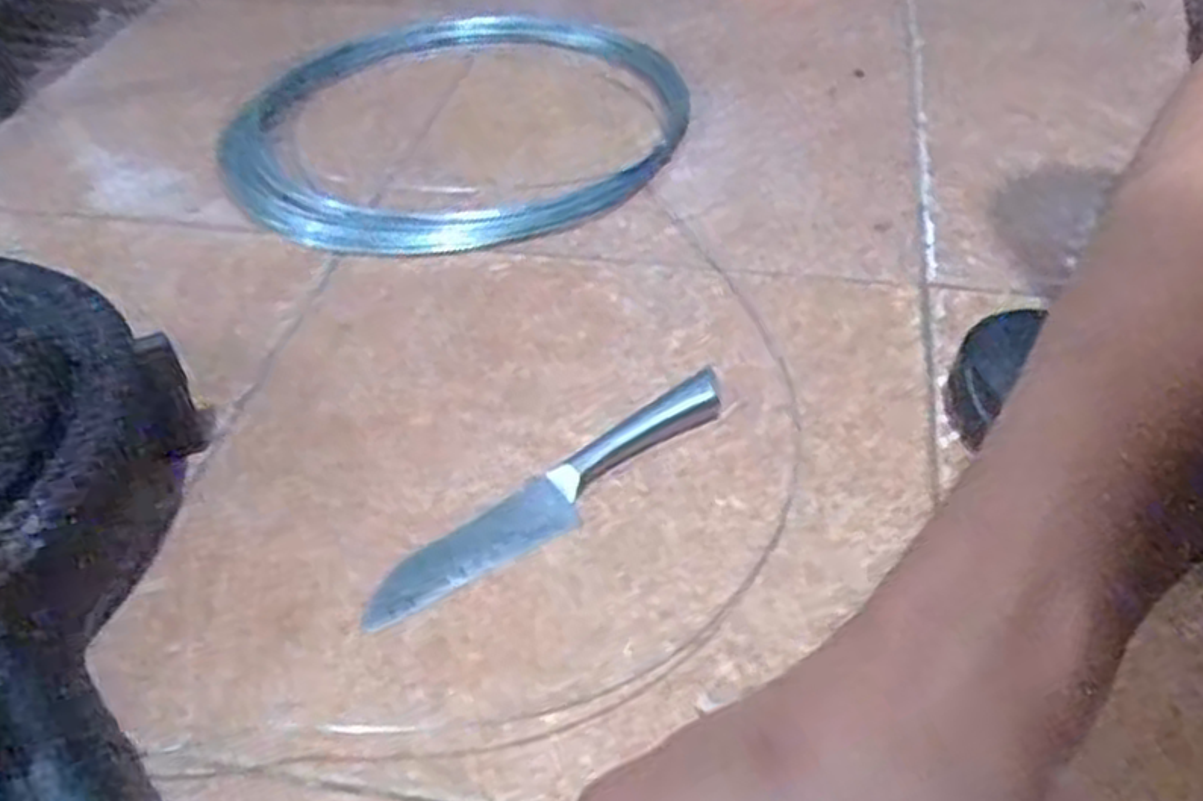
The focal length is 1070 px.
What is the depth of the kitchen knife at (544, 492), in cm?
56.9
